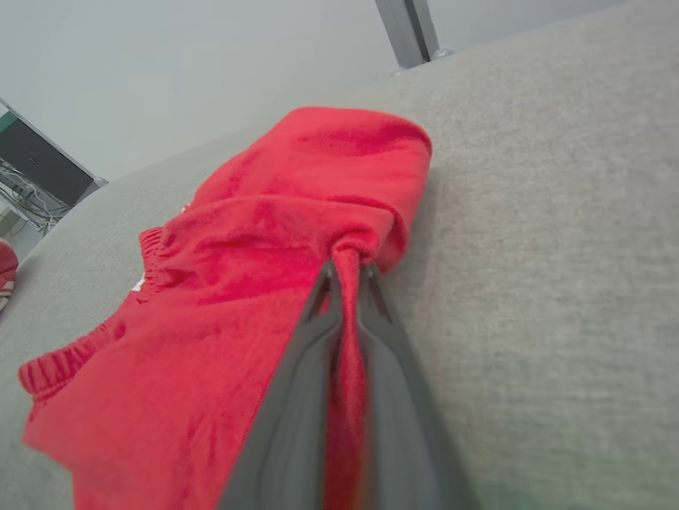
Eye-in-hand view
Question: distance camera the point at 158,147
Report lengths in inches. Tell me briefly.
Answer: The point at 158,147 sits 33.8 inches from the camera.

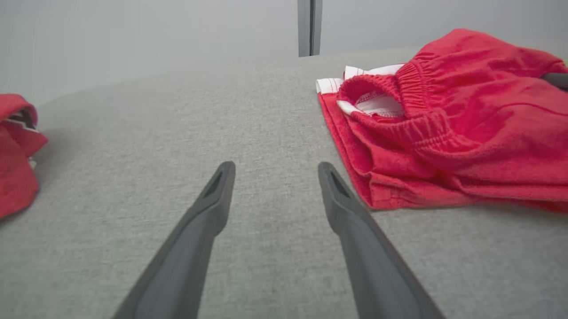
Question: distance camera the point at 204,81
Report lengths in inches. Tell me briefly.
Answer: The point at 204,81 sits 11.3 inches from the camera.

